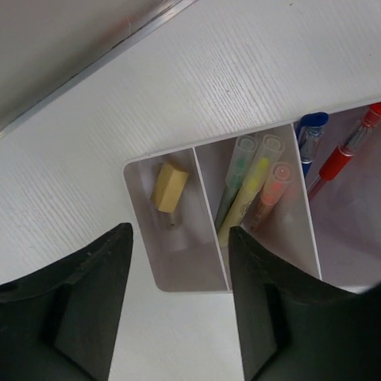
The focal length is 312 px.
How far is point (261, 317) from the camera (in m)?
0.082
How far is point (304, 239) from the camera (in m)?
0.181
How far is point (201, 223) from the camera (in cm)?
27.6
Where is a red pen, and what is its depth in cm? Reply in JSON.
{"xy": [343, 155], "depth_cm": 17.3}
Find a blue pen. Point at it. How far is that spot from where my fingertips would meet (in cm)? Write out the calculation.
Where the fingertips would meet: at (179, 231), depth: about 14.9 cm
Blue pen: at (309, 133), depth: about 15.6 cm
Ahead = object depth - fingertip depth = 15.6 - 14.9 = 0.7 cm
Right of the fingertips: about 6.6 cm
Down from the fingertips: about -4.8 cm
Straight-line distance = sqrt(ahead^2 + right^2 + down^2) = sqrt(0.7^2 + 6.6^2 + (-4.8)^2) = 8.2 cm
